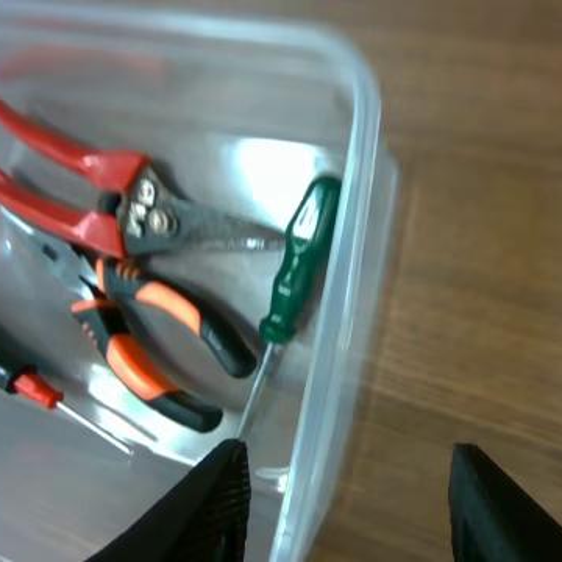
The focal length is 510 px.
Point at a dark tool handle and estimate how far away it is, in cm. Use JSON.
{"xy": [125, 283], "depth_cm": 23.0}
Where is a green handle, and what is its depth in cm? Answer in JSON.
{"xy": [313, 224], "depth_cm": 20.5}
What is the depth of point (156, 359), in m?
0.246
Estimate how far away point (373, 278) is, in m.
0.216
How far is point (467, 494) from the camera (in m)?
0.079
